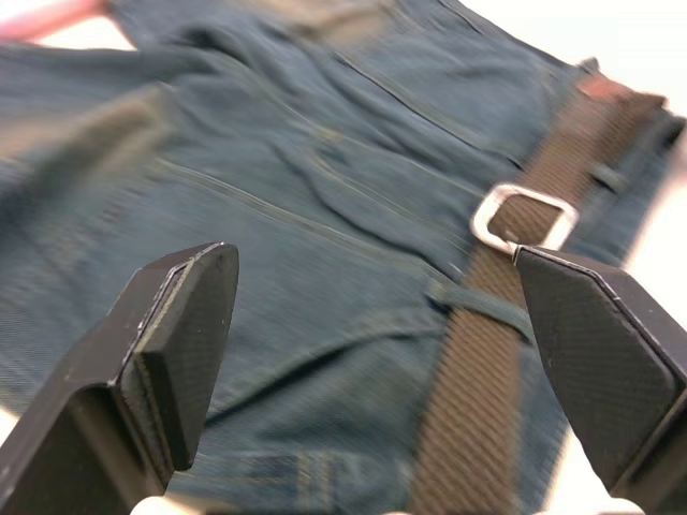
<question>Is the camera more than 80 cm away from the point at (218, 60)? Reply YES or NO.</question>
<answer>NO.</answer>
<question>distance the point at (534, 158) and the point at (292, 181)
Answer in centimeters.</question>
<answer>15.8</answer>
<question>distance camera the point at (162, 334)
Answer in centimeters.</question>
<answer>6.2</answer>
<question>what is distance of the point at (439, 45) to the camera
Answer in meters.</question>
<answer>0.373</answer>
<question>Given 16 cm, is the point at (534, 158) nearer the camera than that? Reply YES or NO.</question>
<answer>NO.</answer>
